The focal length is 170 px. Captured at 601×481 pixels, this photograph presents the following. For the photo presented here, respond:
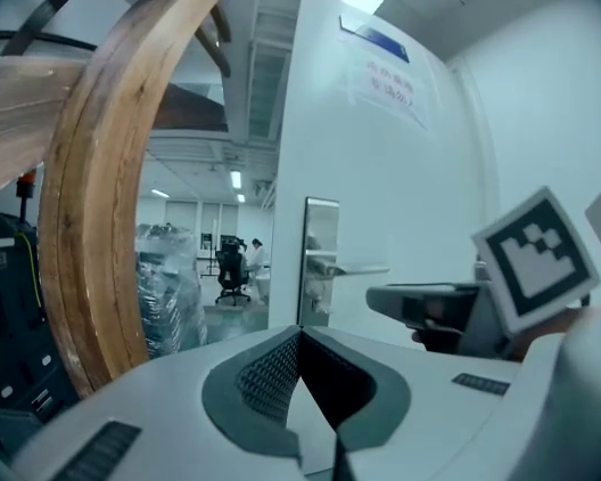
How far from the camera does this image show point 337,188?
0.327 metres

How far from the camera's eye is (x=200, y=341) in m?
0.947

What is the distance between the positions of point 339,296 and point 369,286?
0.249 feet

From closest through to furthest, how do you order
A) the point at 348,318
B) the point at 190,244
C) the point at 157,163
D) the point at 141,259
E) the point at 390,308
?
1. the point at 390,308
2. the point at 348,318
3. the point at 141,259
4. the point at 190,244
5. the point at 157,163

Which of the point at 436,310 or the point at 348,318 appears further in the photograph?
the point at 348,318

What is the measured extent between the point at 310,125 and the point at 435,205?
403mm

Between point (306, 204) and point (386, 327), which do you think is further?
point (386, 327)

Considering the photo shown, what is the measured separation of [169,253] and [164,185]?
308.1cm

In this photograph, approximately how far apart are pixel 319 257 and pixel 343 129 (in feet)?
0.894

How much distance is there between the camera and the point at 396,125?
1.205 feet

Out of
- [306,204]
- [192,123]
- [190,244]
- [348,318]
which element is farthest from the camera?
[192,123]

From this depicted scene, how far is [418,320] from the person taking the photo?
12.4cm

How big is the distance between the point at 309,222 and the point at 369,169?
0.611 ft

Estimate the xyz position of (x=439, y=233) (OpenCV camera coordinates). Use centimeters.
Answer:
(40.9, -2.3, 42.7)

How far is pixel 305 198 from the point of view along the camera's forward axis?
1.016 feet

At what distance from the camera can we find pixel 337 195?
327 millimetres

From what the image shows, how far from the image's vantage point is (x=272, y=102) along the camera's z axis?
5.278ft

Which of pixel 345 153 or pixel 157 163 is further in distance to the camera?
pixel 157 163

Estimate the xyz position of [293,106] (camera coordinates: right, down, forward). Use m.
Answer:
(-0.014, -0.267, 0.293)

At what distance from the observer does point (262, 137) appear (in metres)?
2.150

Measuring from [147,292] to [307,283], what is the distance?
0.716 meters

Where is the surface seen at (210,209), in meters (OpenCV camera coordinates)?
(-1.722, -0.604, 3.031)

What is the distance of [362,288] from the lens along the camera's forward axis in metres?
0.353
